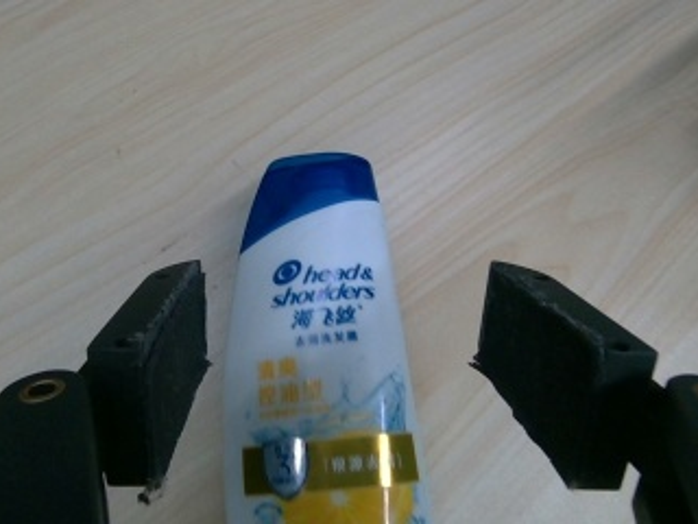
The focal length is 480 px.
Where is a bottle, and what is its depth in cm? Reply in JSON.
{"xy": [323, 461], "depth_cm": 13.1}
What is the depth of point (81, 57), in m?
0.227
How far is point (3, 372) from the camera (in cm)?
17.0
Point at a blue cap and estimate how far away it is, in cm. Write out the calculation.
Pixel: (317, 180)
Endpoints: (251, 209), (369, 163)
Span in the image = sqrt((369 - 251)**2 + (209 - 163)**2) = 127 px
Physical span ~ 4.7 cm
Distance = focal length * physical span / span in the image = 480 * 4.7 / 127 = 17.8 cm
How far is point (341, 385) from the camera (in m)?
0.138
